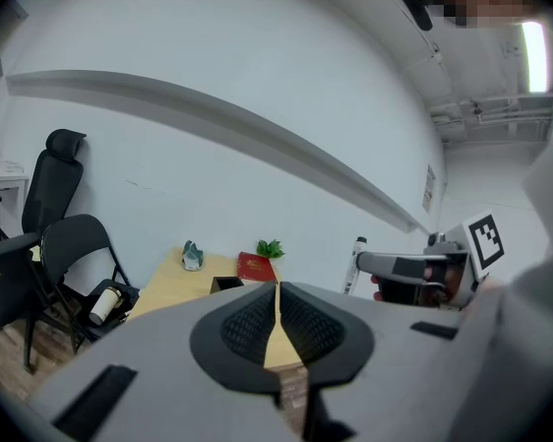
- Find out if the spot at (287, 267) is farther than 20 inches from the camera
= Yes
- Which is the far one, the spot at (407, 161) or the spot at (199, 150)?
= spot at (407, 161)
- How far off is the spot at (208, 95) from whoever took this picture (inches)?
= 19.5
- Please report the distance between the lens and the spot at (215, 234). Use inches.
= 31.5
- What's the z-distance of the spot at (382, 207) from the camera (inches)?
= 49.0
- Based on this photo, what's the distance between the spot at (199, 150) and the spot at (287, 267) (inches)?
= 35.6
- Give the 3D distance separating the spot at (233, 204) and the spot at (215, 234). Use inches.
= 8.0
